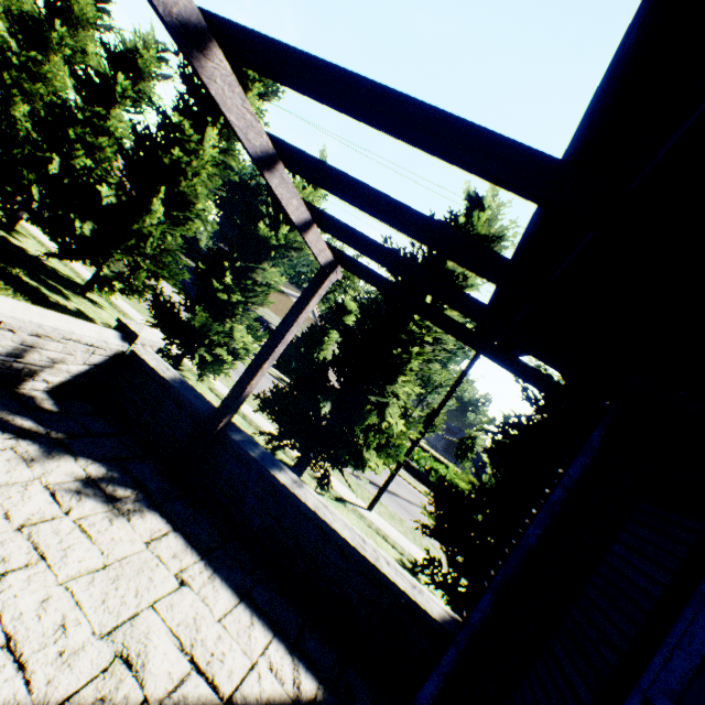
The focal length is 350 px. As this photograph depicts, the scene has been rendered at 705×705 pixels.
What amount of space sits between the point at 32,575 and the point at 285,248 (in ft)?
37.3

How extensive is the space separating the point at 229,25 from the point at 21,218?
1968 cm

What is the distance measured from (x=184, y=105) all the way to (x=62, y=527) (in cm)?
1553

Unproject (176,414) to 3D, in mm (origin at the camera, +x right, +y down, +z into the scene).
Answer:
(-2066, 732, 4145)

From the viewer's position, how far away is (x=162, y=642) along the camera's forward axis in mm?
2275

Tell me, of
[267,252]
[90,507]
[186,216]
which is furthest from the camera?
[186,216]

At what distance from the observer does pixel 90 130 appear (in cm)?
1485

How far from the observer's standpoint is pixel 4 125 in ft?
55.1

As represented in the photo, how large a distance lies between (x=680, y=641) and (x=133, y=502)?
378 centimetres

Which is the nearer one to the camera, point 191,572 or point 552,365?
point 552,365

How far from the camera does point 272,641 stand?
9.31 feet

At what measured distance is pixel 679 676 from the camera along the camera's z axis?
135 centimetres

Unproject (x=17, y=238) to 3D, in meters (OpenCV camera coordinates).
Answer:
(-14.05, -4.78, 14.77)

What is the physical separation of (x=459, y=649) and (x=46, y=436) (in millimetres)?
4027

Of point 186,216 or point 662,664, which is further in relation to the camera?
point 186,216

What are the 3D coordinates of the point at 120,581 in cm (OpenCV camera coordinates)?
(-162, 160, 247)

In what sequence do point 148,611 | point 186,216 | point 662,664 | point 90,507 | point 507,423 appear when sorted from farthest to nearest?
point 186,216
point 507,423
point 90,507
point 148,611
point 662,664

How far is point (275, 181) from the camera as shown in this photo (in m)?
2.54

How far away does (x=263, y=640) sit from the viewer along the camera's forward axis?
279cm

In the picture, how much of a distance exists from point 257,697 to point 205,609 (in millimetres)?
689

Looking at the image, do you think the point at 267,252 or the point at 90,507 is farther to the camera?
the point at 267,252

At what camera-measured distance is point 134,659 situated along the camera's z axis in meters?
2.09

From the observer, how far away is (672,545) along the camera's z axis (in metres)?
1.69
